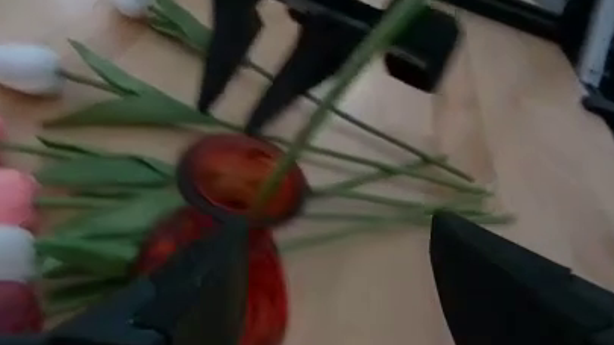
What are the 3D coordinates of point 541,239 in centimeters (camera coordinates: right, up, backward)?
(16.1, -4.6, -33.8)

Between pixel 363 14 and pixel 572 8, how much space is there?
52.2 centimetres

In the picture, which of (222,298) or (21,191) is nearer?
(222,298)

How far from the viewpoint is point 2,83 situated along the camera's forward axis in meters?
0.292

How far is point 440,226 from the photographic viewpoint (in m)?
0.103

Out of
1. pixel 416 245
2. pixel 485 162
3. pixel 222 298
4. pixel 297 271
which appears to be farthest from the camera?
pixel 485 162

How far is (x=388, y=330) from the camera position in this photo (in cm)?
24.8

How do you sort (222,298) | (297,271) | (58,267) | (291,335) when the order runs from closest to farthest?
(222,298)
(58,267)
(291,335)
(297,271)

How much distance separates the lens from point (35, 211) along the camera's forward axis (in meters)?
0.236

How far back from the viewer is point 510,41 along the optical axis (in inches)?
24.61

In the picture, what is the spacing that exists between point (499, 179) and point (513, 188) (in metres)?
0.012

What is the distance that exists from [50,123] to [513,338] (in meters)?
0.282

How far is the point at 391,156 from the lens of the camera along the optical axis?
14.18 inches

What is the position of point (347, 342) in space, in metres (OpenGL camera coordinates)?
(0.019, -0.081, -0.237)

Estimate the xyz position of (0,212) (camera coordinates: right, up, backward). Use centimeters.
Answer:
(-13.5, -1.8, -21.4)

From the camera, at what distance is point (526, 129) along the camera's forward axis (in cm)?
45.6

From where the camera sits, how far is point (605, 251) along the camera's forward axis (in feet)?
1.146

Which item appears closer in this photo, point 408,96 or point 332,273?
point 332,273

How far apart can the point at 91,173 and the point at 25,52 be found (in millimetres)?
93

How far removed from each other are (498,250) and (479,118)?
385mm

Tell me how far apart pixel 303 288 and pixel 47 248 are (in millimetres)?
121

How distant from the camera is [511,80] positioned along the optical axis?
1.735 feet

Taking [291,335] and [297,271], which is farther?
[297,271]
